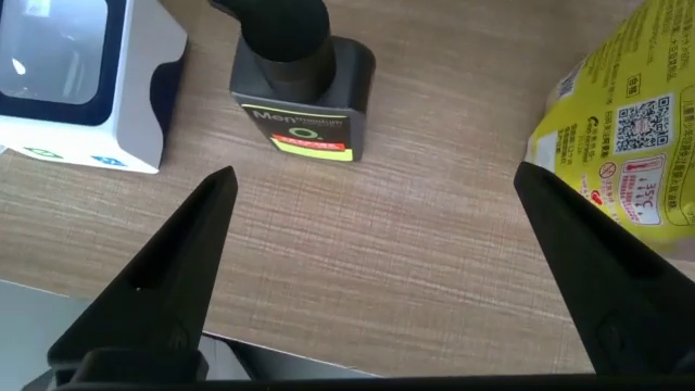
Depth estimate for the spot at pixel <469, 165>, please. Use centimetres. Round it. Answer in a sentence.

I'd estimate 25 centimetres.

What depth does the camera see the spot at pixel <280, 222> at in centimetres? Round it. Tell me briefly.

Close to 25 centimetres.

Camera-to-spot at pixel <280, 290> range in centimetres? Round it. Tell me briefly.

About 24 centimetres.

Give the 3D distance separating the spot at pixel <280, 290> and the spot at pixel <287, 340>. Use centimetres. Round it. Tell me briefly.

Around 3 centimetres.

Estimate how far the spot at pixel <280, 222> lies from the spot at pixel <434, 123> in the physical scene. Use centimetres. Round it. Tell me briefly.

Approximately 13 centimetres.

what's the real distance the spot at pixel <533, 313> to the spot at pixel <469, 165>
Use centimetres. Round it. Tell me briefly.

Somewhere around 11 centimetres.

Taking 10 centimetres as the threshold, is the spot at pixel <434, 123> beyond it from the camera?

Yes.

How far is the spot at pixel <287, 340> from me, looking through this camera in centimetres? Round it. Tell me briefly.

Somewhere near 24 centimetres.

